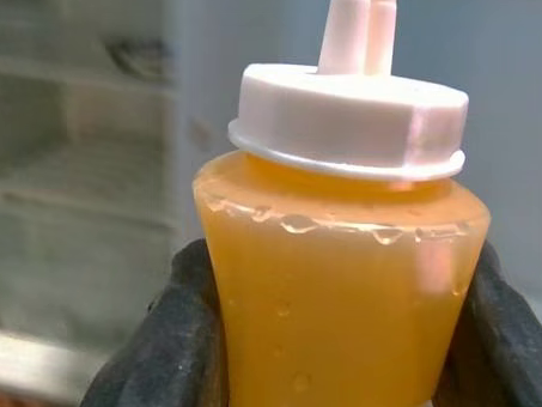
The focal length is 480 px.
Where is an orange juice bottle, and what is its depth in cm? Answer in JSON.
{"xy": [346, 240], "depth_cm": 6.0}
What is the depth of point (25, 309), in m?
0.687
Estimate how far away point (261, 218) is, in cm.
6.2
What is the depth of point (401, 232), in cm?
6.1
